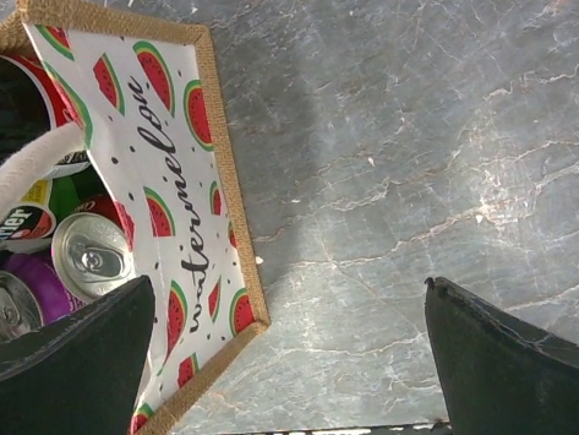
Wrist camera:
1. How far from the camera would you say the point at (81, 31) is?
Depth: 22.0 centimetres.
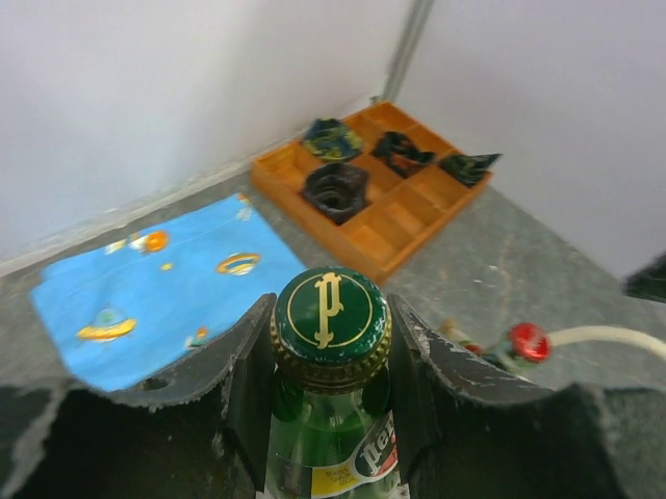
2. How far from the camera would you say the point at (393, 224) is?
Depth: 60.0 centimetres.
